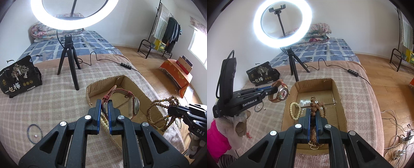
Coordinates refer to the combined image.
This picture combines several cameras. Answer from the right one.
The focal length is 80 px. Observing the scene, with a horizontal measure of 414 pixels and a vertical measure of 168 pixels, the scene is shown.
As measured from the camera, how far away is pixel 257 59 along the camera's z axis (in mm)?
708

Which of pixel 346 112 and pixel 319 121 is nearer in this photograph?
pixel 319 121

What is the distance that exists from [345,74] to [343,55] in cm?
31.8

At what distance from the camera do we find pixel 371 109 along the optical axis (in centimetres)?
23.4

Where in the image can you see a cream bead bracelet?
(294,110)

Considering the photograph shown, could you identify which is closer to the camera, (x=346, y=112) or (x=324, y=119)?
(x=324, y=119)

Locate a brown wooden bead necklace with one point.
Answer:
(314,103)

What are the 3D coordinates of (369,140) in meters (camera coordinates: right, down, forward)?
(0.188, 0.163, 0.163)

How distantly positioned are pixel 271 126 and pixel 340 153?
309mm

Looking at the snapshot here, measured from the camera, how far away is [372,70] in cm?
89.2

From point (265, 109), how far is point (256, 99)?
247 millimetres

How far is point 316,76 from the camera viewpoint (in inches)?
17.18

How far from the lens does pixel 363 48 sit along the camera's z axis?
1.206 m

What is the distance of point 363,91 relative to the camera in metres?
0.301

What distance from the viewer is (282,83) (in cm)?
18.5

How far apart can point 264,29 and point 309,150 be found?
1228 millimetres

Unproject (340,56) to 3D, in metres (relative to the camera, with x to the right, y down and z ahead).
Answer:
(0.261, -0.293, 0.617)

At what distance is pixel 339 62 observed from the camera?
50.7 cm

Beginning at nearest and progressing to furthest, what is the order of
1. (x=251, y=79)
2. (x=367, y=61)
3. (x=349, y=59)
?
(x=251, y=79) → (x=349, y=59) → (x=367, y=61)
